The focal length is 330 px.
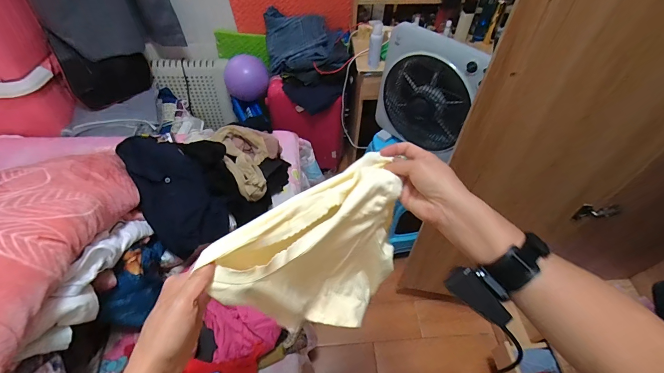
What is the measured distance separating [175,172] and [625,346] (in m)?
0.86

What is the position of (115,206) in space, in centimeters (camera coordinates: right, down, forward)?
(-41.0, 3.8, 62.3)

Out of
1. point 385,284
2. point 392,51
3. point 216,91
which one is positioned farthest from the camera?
point 216,91

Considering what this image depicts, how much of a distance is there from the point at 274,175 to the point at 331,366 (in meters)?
0.78

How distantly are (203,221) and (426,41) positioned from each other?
0.82 meters

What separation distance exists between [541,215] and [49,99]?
1.85 meters

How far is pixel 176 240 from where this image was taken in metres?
0.71

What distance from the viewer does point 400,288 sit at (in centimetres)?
140.5

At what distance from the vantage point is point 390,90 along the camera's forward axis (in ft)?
3.92

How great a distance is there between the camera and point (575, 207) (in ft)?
2.74

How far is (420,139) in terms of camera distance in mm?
1217

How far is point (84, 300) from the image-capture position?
1.601ft

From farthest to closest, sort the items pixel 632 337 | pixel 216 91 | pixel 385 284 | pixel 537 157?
pixel 216 91
pixel 385 284
pixel 537 157
pixel 632 337

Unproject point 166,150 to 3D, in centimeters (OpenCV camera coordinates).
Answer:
(-43.5, -9.5, 86.8)

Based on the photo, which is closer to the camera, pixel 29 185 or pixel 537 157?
pixel 29 185

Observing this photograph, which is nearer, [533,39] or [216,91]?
[533,39]

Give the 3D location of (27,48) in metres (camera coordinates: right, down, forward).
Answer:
(-1.170, -0.531, 1.266)

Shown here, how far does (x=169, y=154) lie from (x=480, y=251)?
788 millimetres

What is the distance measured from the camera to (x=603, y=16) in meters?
0.50

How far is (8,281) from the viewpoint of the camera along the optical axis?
1.286ft

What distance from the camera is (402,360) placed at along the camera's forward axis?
1278mm

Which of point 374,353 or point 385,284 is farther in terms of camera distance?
point 385,284

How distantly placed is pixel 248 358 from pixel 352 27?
1350 mm
